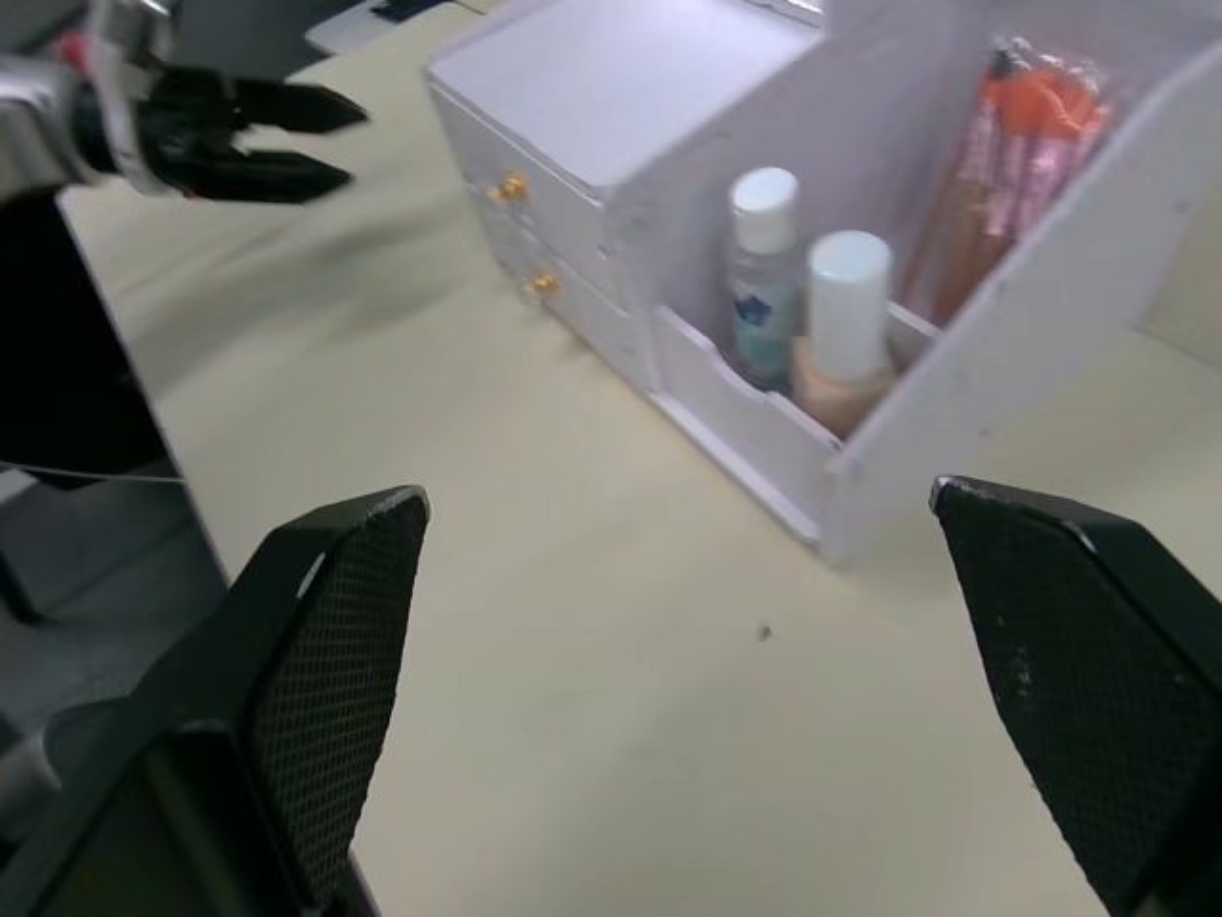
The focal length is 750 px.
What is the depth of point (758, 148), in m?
0.293
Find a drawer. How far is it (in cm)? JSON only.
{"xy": [503, 172], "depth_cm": 33.8}
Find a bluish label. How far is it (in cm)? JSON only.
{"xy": [766, 314], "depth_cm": 28.2}
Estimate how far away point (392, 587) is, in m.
0.086
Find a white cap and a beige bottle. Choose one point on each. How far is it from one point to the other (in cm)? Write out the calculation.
White cap: pixel (850, 262), depth ≈ 22.1 cm
Beige bottle: pixel (842, 363), depth ≈ 24.3 cm
Difference across the image ≈ 2.8 cm
Depth difference = 24.3 - 22.1 = 2.2 cm
Distance = √(difference across the image² + depth difference²) = √(2.8² + 2.2²) = 3.6 cm
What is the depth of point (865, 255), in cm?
22.0
